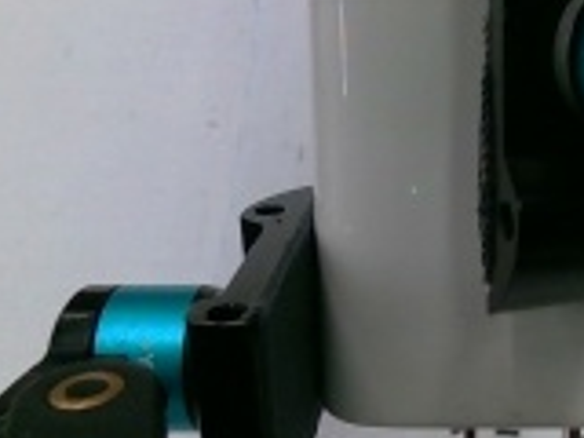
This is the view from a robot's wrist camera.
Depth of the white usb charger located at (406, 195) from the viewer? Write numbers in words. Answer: Four inches.
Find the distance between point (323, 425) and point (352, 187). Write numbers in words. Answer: Eight inches.
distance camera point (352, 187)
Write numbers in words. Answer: Four inches.
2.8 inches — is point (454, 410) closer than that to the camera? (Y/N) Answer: N.
